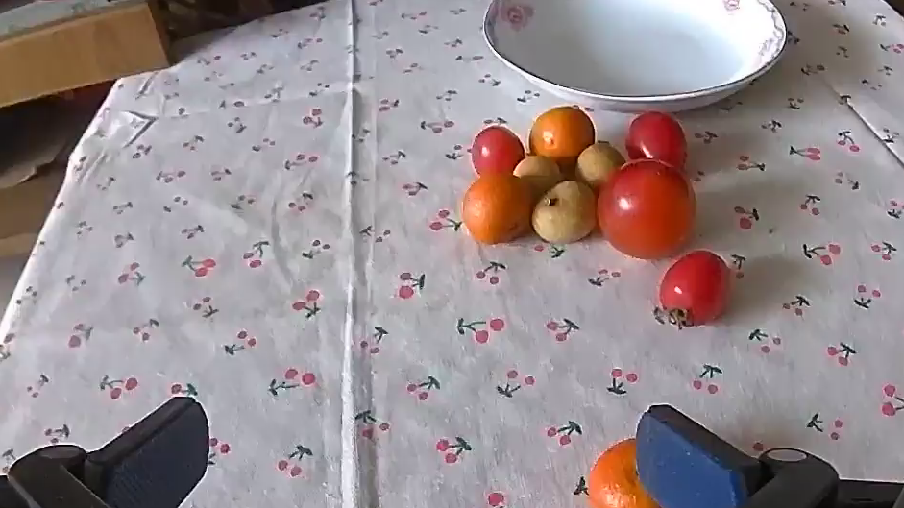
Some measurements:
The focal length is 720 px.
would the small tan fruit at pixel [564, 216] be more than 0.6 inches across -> Yep.
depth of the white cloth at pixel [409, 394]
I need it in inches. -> 10.8 inches.
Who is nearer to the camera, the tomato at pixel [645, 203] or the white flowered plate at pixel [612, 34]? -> The tomato.
